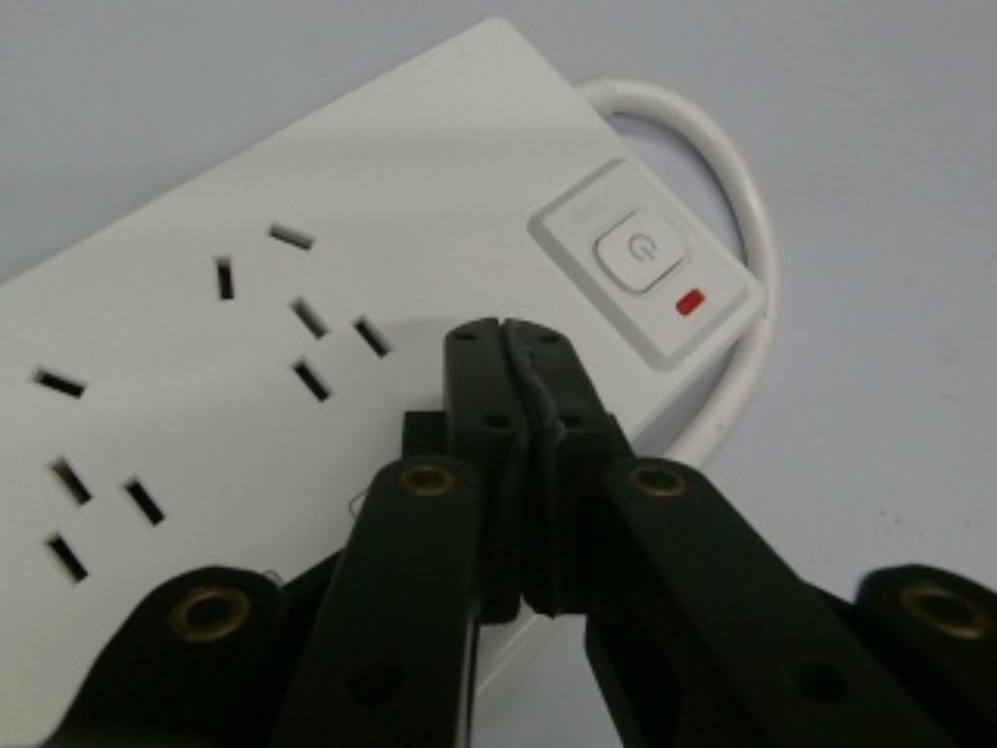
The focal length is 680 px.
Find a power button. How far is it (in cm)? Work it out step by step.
Position in the image: (646, 244)
Edges: (620, 222), (662, 276)
Size in pixels = sqrt((662 - 620)**2 + (276 - 222)**2) = 68 px
Actual size ~ 1.3 cm
Distance = focal length * actual size / size in pixels = 680 * 1.3 / 68 = 13.0 cm
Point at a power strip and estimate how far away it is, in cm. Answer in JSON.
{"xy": [126, 428], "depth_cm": 10.4}
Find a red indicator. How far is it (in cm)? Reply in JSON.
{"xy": [690, 300], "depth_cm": 12.8}
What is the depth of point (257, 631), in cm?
5.8
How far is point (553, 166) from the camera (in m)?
0.135
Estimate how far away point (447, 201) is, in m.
0.128
